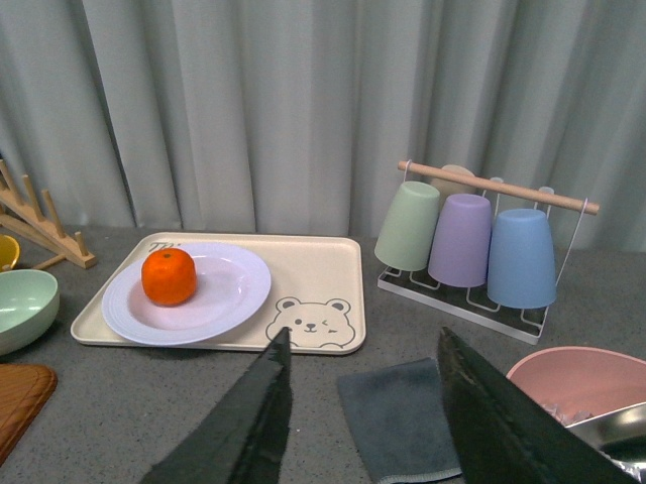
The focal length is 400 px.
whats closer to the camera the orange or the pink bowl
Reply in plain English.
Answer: Of the orange and the pink bowl, nearest the camera position is the pink bowl.
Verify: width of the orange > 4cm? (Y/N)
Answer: Y.
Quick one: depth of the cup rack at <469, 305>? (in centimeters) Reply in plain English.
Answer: The distance between the lens and the cup rack at <469, 305> is 56.4cm.
